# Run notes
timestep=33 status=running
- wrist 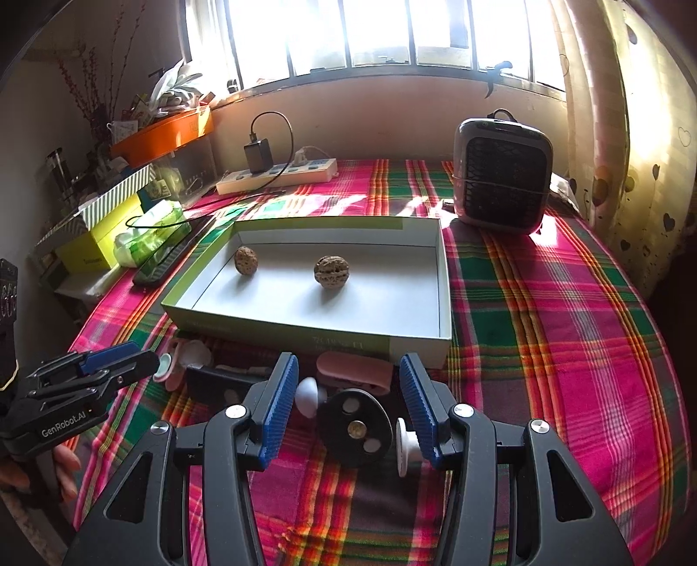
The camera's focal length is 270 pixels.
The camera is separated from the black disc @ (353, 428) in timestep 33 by 5 inches.
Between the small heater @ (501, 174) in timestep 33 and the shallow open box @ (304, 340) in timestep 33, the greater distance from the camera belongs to the small heater.
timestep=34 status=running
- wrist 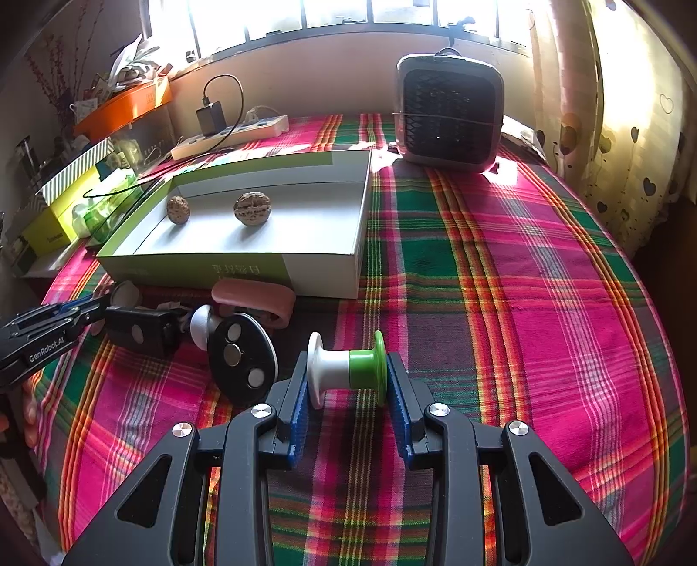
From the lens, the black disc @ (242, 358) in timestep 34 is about 5 inches away.
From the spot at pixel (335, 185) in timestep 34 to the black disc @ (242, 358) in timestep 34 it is 7 inches.
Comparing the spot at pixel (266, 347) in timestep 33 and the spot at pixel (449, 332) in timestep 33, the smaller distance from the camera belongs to the spot at pixel (449, 332) in timestep 33.
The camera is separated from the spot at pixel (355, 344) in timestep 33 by 7 inches.
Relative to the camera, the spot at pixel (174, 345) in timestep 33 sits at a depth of 7 inches.
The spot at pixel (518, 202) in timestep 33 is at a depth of 9 inches.
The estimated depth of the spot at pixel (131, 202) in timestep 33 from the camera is 15 inches.
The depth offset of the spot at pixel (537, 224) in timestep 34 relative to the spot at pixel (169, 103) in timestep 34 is -10 inches.
